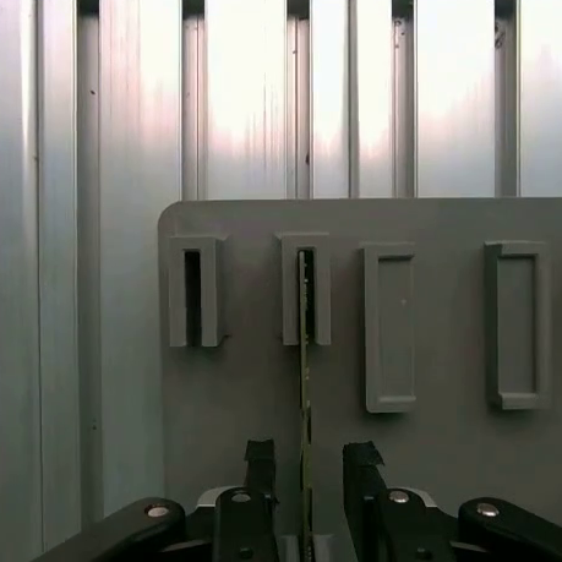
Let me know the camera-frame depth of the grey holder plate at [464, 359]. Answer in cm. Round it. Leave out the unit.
18

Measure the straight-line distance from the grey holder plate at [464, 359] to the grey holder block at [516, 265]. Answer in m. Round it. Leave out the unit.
0.04

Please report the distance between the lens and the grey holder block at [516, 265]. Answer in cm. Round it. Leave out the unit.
17

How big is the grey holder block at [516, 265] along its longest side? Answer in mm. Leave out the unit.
58

